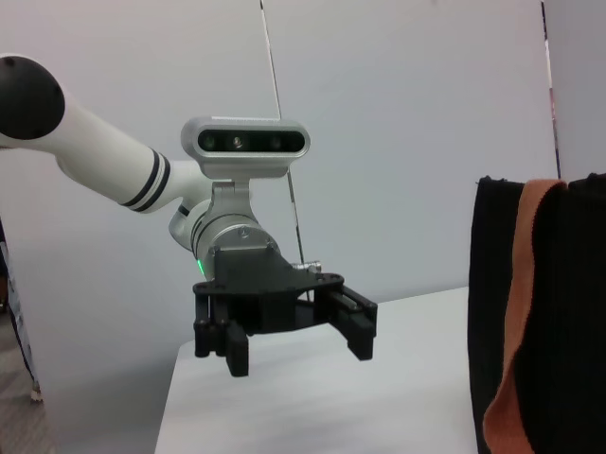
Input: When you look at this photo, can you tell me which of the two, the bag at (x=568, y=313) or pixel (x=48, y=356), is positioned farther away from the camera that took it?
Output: pixel (x=48, y=356)
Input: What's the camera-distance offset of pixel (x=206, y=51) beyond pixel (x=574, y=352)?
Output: 49.5 centimetres
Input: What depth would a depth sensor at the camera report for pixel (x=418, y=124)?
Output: 83.9 centimetres
